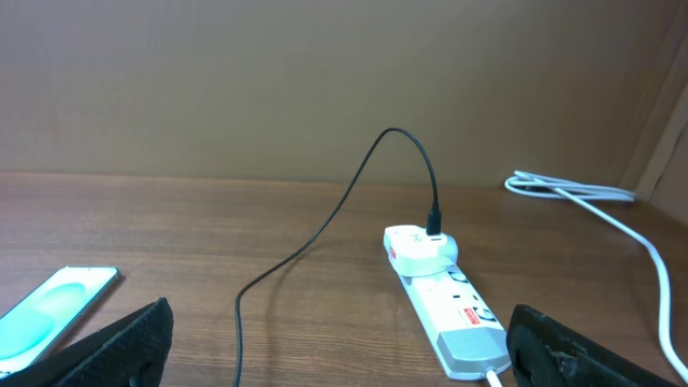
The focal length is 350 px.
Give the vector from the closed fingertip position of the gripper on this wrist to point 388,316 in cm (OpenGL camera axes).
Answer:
(4.8, -8.9, -25.4)

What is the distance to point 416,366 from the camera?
0.977 feet

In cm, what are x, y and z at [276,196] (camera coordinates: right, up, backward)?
(-10.7, -0.6, -58.6)

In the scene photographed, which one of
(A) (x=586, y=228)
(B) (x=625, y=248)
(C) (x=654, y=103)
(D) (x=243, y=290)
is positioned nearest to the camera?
(D) (x=243, y=290)

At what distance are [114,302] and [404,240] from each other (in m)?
0.305

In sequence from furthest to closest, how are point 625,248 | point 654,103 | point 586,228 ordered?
point 654,103, point 586,228, point 625,248

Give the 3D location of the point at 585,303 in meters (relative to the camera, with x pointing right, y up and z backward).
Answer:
(0.266, -0.121, -0.375)

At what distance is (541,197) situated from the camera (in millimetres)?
614

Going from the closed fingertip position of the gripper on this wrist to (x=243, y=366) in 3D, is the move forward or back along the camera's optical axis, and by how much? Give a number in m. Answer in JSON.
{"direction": "forward", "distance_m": 0.197}

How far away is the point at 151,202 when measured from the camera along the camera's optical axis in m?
0.547

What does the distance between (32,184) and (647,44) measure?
1.032 metres

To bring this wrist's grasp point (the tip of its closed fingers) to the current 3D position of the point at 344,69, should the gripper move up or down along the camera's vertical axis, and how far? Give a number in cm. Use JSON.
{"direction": "up", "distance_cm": 23.4}

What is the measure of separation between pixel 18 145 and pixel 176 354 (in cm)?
59.4

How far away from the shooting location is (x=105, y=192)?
573 mm

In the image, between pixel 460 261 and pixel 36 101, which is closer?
pixel 460 261

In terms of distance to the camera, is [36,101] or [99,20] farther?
[36,101]

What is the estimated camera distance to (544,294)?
0.387 metres

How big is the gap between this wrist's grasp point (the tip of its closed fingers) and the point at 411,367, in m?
0.240

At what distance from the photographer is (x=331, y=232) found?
0.486m

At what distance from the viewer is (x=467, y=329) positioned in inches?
11.95

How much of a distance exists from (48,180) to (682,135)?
107.9 centimetres

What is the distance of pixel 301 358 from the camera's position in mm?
300

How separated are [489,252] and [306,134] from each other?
348 millimetres

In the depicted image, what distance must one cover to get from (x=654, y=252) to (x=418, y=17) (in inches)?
17.56

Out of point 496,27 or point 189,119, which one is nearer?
point 496,27

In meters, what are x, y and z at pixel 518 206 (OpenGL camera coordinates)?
(0.297, -0.024, -0.579)

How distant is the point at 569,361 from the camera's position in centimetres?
7.1
